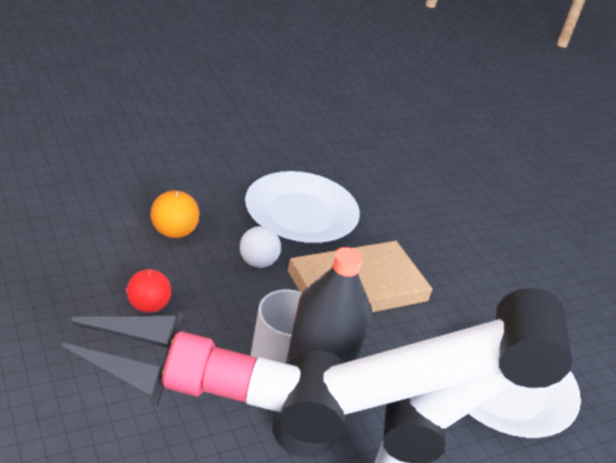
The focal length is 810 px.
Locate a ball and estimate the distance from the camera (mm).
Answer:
[260,247], 1286 mm

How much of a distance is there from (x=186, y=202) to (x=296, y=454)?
0.469 m

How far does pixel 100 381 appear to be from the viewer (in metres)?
1.097

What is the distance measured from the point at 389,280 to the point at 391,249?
0.082 metres

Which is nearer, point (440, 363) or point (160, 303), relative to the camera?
point (440, 363)

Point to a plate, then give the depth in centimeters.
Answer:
(303, 207), 147.2 centimeters

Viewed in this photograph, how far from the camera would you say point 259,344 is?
112.4cm

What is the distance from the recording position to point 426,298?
1.327 meters

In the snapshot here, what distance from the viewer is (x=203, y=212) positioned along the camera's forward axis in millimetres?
1420

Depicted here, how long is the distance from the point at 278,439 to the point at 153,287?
0.957 ft

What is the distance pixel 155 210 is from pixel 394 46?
38.86 inches

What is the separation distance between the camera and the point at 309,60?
1935 mm

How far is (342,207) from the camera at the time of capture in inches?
58.24

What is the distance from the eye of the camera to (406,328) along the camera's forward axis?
4.183 feet

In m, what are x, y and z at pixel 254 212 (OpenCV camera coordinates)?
(-0.094, -0.034, 1.416)

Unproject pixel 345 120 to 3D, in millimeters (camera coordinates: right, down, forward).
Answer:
(80, -237, 1744)

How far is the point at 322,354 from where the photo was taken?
87.5cm
